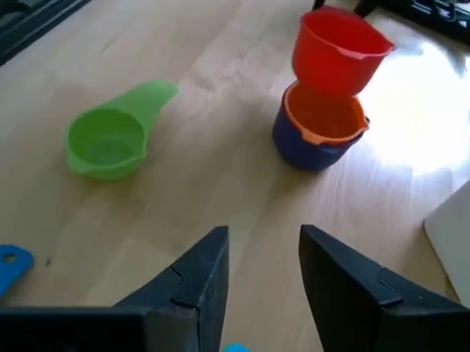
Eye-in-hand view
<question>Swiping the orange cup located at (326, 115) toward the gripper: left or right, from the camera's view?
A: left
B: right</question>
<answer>A</answer>
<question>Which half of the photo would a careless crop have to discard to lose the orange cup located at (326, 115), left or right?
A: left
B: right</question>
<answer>B</answer>
